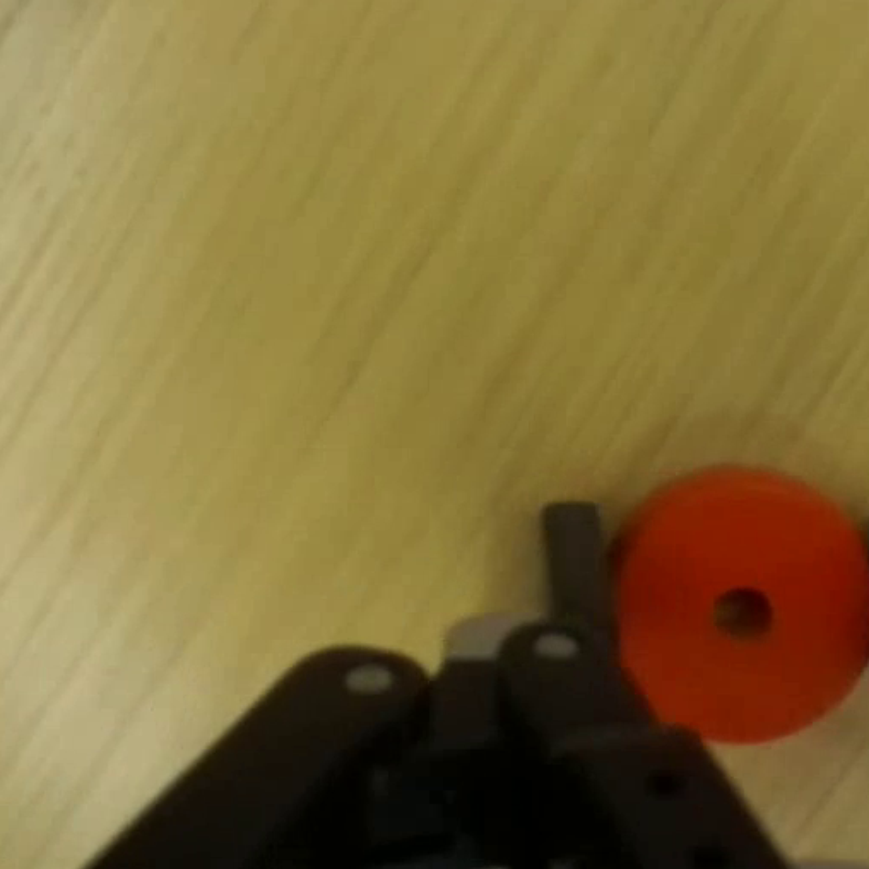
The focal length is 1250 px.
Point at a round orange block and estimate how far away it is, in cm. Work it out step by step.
Pixel: (743, 558)
Edges: (747, 469), (747, 741)
Size in the image = 741 - 469 = 272 px
True size ~ 3.4 cm
Depth = focal length * true size / size in the image = 1250 * 3.4 / 272 = 15.6 cm
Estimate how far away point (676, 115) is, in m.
0.163
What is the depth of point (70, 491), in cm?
16.9
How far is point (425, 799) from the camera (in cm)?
11.6
